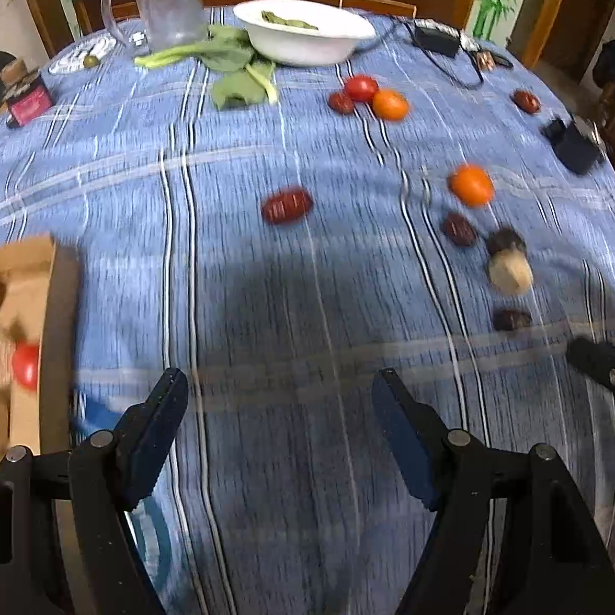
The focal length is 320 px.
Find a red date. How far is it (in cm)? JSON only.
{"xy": [287, 206], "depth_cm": 18.5}
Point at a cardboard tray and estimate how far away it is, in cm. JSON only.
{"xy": [60, 312], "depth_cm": 14.8}
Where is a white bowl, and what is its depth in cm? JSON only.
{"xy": [308, 40], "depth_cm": 23.9}
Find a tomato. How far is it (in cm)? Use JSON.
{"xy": [361, 88], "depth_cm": 24.2}
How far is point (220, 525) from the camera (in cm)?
12.3
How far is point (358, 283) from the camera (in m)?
0.18
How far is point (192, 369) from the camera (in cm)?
15.8
